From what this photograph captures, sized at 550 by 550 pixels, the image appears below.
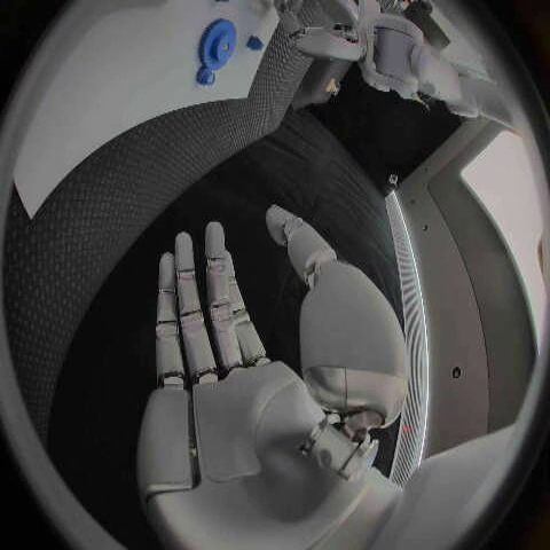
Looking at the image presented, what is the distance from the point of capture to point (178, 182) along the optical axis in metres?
0.248

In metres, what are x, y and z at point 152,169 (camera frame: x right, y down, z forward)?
(-0.174, -0.125, 0.168)

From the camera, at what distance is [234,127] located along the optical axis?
30.8 cm

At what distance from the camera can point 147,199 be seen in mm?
191

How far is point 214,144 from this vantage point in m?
0.286

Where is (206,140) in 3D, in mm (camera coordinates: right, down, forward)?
(-128, -216, 250)

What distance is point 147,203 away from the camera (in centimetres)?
19.5

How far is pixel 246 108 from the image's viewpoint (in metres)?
0.294

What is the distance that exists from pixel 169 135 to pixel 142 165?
5.2 centimetres

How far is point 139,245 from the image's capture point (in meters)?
0.215

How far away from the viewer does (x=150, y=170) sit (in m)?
0.165

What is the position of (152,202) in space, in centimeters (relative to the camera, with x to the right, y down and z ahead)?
(-20.1, -9.9, 20.7)

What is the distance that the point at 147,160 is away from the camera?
14.9cm
